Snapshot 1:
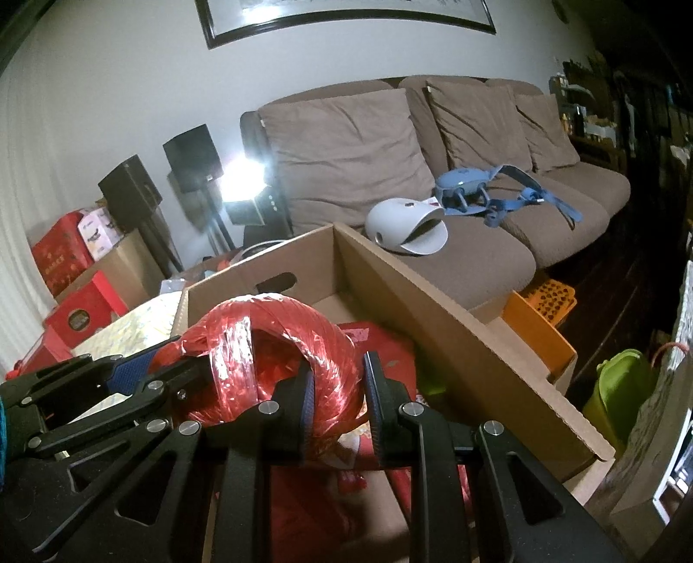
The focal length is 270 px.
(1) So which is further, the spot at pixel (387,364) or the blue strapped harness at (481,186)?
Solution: The blue strapped harness at (481,186)
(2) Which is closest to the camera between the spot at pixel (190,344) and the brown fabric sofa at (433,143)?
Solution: The spot at pixel (190,344)
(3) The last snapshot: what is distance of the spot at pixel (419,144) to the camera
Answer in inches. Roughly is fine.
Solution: 35 inches
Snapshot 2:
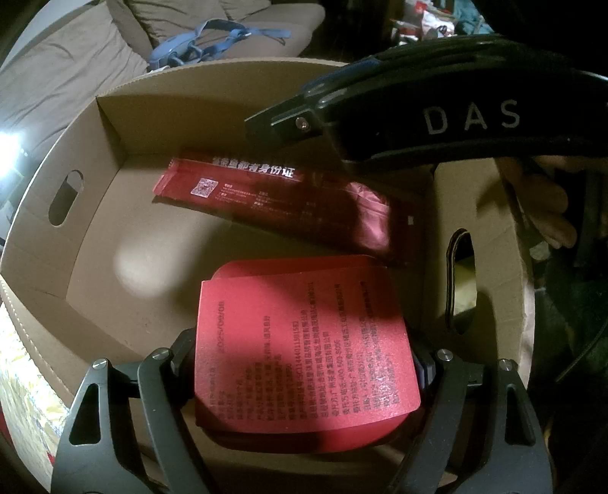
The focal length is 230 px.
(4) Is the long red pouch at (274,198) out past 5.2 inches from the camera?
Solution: Yes
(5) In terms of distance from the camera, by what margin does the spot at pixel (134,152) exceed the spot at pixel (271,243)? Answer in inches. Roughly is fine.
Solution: 2 inches
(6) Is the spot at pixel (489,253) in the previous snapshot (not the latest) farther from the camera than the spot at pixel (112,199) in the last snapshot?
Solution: Yes
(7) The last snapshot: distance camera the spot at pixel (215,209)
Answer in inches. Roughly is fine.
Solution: 8 inches
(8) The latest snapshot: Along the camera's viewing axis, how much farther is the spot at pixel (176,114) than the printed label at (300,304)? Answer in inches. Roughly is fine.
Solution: 4 inches
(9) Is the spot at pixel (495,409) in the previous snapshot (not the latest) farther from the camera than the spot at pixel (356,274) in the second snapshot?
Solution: Yes
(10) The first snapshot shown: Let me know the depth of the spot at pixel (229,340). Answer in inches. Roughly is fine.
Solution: 4 inches
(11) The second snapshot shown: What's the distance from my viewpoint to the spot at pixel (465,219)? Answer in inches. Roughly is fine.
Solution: 5 inches
